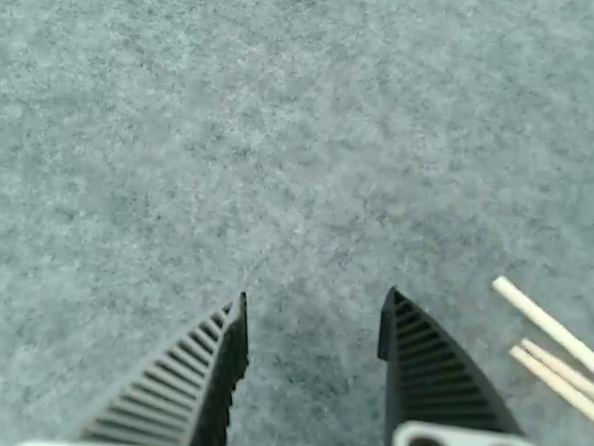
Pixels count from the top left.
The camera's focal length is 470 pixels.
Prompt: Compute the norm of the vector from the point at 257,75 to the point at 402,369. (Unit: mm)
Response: 153 mm.

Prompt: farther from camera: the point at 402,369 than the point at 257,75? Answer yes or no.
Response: No.

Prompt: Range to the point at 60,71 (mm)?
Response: 193 mm.

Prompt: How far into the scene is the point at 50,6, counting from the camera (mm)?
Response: 204 mm.

